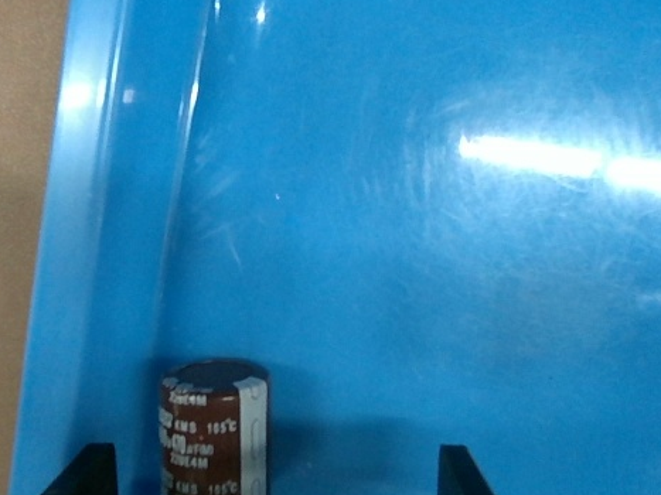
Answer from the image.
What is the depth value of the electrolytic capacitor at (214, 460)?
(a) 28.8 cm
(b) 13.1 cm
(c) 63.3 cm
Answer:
b
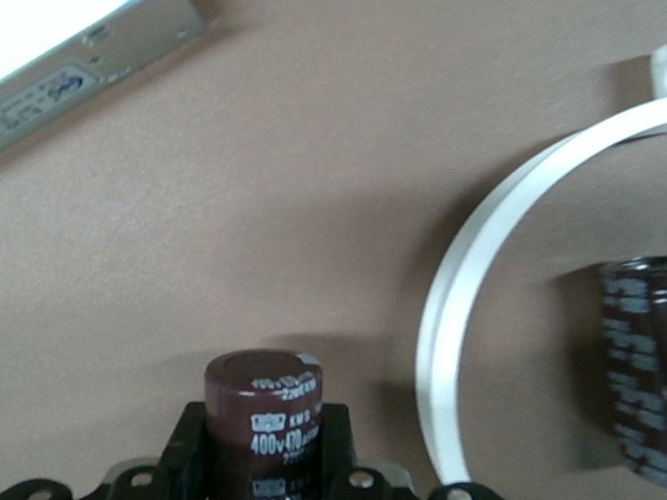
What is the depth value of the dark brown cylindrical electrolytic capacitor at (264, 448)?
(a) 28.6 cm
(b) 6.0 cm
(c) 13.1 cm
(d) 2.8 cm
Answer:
c
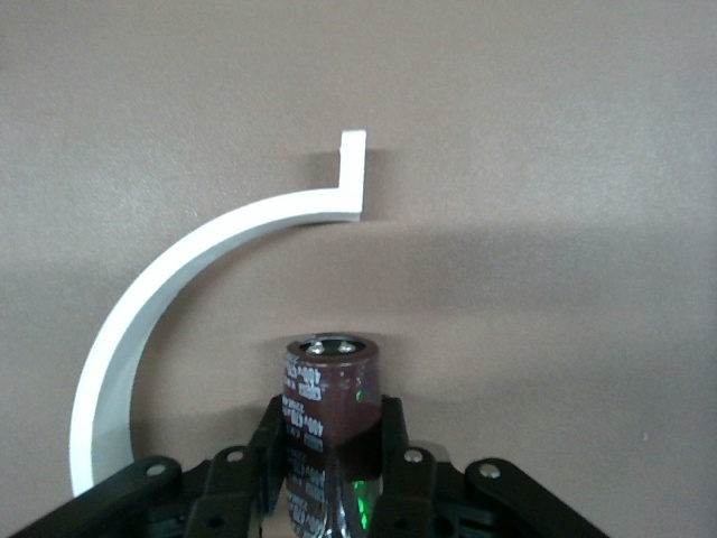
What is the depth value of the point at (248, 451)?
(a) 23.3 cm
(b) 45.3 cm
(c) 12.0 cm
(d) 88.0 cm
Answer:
c
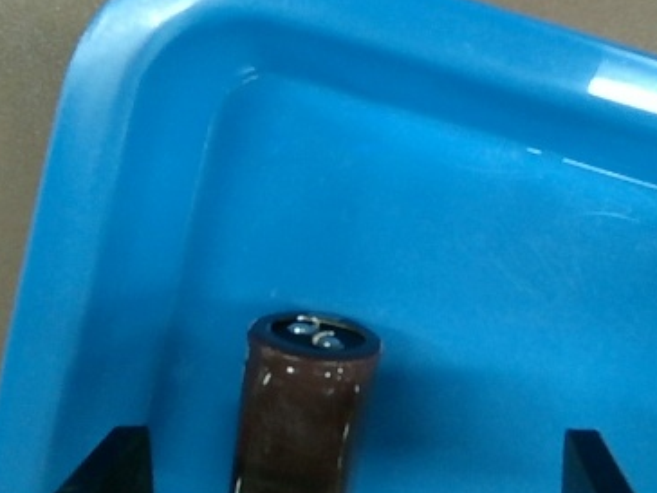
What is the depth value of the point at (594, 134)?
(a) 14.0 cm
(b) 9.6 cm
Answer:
a
